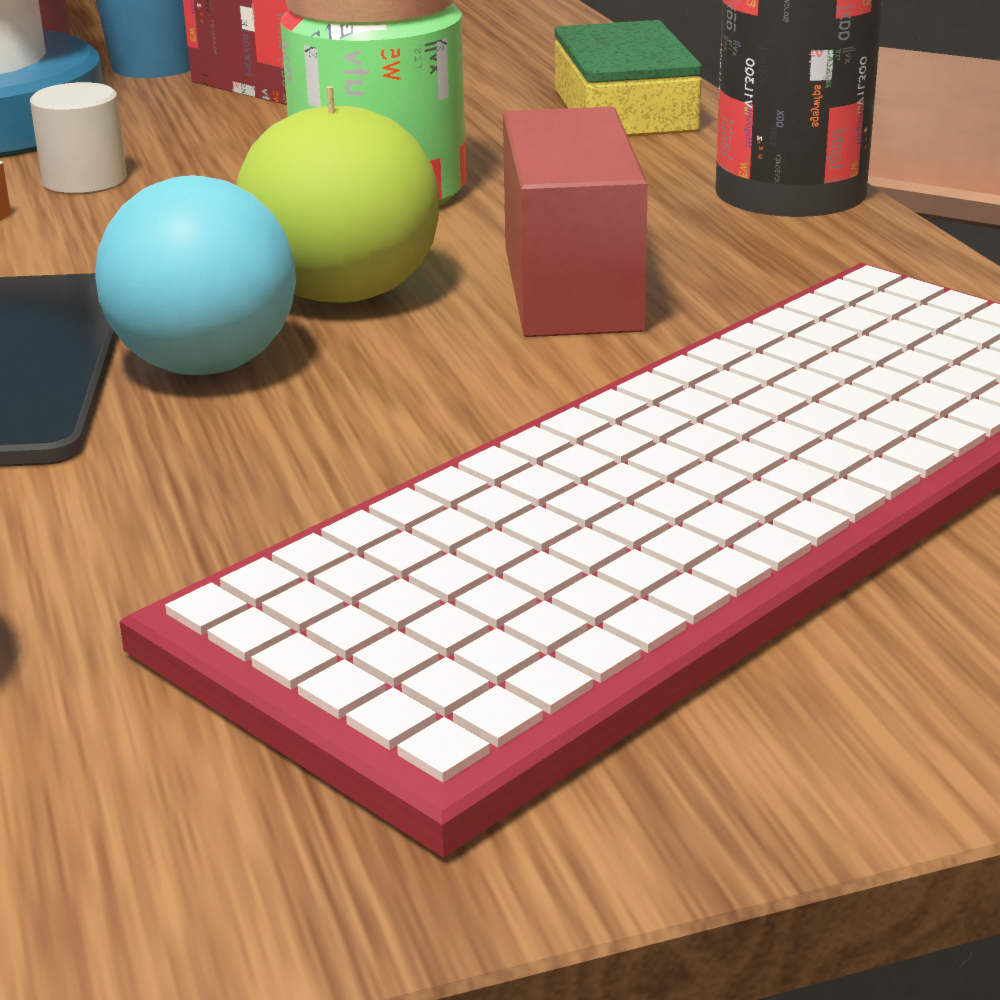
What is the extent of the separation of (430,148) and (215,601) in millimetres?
357

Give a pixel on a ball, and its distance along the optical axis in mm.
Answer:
(195, 275), 630 mm

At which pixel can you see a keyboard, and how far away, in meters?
(597, 555), 0.523 meters

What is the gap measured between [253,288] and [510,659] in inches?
8.64

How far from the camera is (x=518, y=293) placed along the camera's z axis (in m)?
0.71

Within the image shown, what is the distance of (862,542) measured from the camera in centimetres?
53.4

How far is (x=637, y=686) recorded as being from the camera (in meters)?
0.47

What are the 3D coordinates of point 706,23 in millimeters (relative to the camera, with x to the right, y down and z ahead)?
(437, -1009, 3845)

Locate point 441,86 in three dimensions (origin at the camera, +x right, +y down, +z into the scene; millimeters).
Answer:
(-26, -182, 800)

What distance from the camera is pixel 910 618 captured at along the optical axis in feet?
1.71

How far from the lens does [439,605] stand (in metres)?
0.51

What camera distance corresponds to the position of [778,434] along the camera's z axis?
0.59 meters

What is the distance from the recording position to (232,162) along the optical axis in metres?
0.89

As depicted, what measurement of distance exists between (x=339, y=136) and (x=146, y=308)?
0.366 feet

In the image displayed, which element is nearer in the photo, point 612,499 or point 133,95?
point 612,499

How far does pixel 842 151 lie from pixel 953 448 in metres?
0.26

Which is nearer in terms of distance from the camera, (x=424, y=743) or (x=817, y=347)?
(x=424, y=743)

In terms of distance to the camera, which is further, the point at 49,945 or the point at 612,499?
the point at 612,499

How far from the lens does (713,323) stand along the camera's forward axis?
2.327 feet
